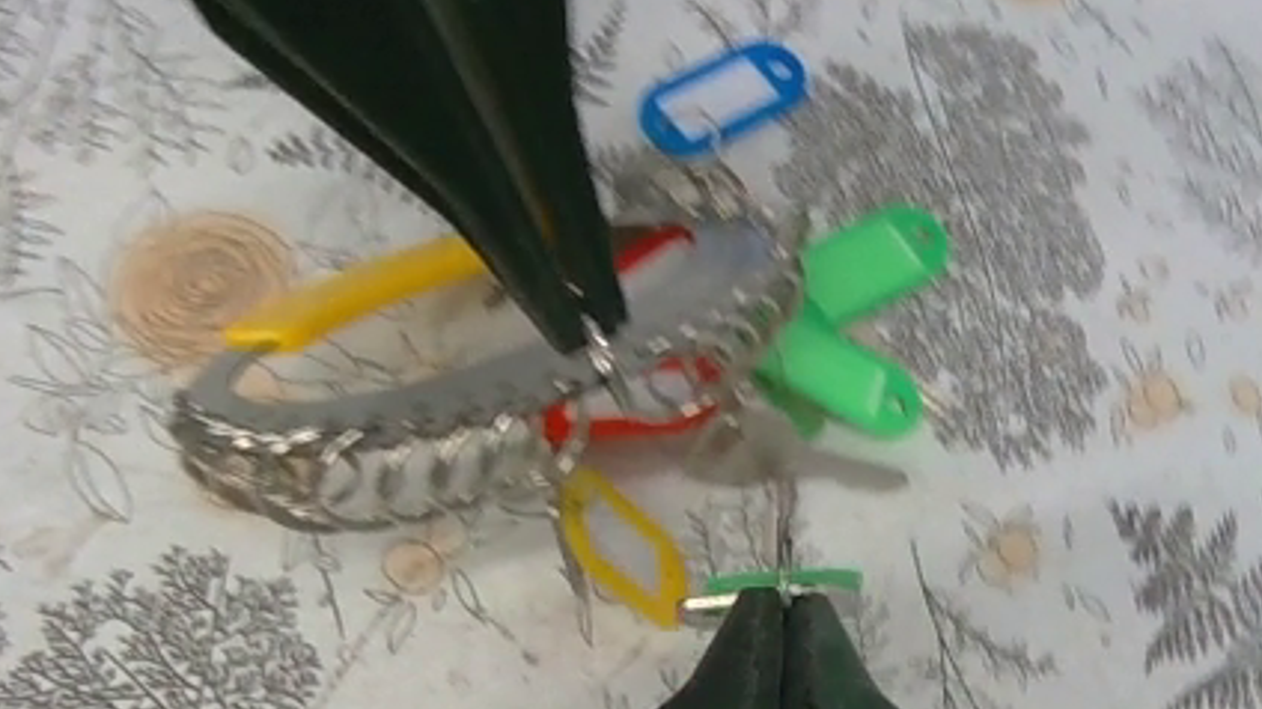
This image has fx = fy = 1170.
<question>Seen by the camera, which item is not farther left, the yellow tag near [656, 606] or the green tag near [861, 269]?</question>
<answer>the green tag</answer>
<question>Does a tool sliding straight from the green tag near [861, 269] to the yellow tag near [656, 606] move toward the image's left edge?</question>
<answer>yes</answer>
